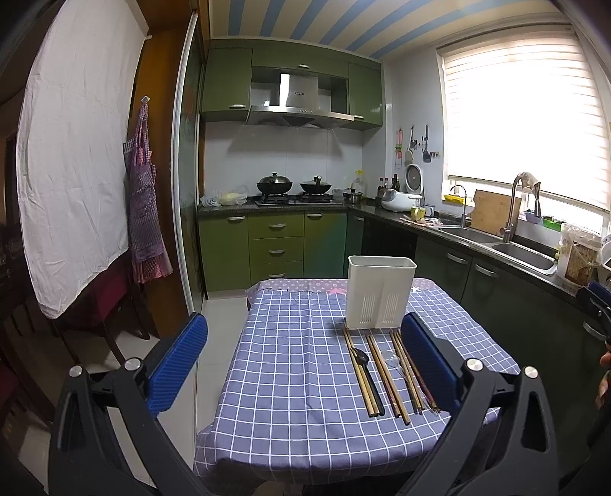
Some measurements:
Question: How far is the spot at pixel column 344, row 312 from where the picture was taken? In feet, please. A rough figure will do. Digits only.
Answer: 2

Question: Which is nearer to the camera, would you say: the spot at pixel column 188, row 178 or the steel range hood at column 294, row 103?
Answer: spot at pixel column 188, row 178

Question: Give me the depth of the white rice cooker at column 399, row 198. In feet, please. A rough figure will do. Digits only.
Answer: 6

